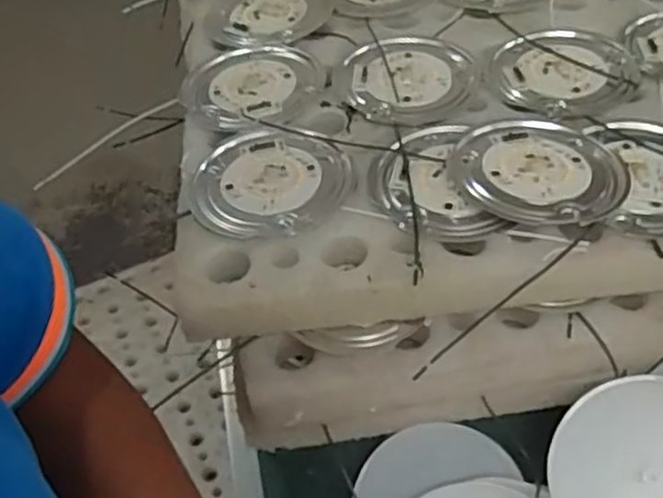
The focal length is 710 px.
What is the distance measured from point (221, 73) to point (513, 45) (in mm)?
221

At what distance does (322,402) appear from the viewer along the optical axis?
1.356ft

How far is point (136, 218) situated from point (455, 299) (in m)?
1.532

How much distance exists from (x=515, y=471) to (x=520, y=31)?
1.069ft

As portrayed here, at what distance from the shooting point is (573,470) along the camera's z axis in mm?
414

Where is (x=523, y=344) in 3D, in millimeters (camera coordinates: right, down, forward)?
(114, 56, 422)

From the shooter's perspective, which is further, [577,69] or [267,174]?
[577,69]

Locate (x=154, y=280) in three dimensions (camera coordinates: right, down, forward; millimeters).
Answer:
(-392, 70, 1578)

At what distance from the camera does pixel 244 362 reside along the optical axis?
0.419 metres

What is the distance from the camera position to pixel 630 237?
411mm

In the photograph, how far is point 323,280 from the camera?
0.408 meters

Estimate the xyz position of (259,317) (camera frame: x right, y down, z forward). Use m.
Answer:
(-0.042, 0.039, 0.410)

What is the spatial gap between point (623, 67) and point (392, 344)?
0.272 meters

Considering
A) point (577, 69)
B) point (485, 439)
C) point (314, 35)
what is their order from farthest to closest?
1. point (314, 35)
2. point (577, 69)
3. point (485, 439)

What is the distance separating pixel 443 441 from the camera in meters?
0.452

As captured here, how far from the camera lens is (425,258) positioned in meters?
0.406

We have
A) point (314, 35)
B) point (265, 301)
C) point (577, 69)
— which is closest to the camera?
point (265, 301)

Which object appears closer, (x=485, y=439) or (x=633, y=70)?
(x=485, y=439)

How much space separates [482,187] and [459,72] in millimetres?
135

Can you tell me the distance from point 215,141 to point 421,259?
0.180 m

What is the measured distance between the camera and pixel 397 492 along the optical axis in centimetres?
43.4

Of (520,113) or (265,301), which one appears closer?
(265,301)

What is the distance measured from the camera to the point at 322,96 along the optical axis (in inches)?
20.35
